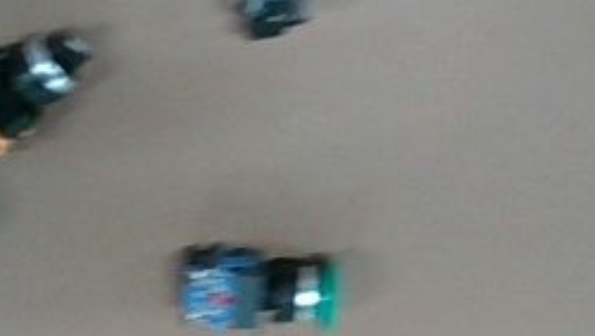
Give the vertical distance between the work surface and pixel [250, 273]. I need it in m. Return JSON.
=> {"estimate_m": 0.024}
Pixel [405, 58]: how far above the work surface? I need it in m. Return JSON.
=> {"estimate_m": 0.000}
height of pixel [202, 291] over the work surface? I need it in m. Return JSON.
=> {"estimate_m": 0.026}
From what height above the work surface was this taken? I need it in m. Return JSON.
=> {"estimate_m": 0.418}
